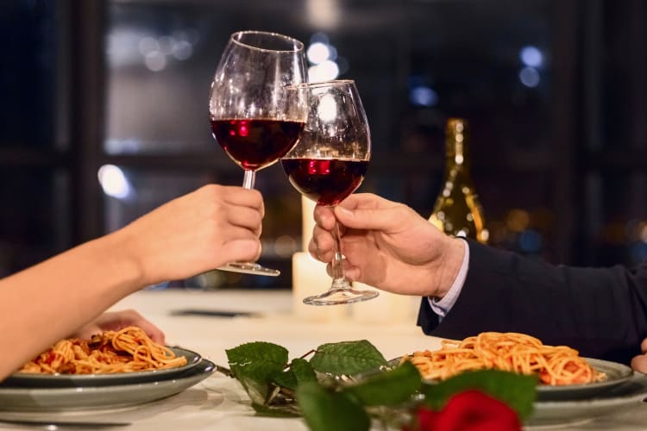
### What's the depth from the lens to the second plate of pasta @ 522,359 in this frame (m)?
1.22

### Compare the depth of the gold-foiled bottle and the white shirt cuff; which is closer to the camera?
white shirt cuff

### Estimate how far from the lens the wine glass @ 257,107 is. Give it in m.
1.41

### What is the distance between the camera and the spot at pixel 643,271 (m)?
1.71

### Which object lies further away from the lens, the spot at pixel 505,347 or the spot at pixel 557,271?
spot at pixel 557,271

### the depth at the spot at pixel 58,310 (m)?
1.21

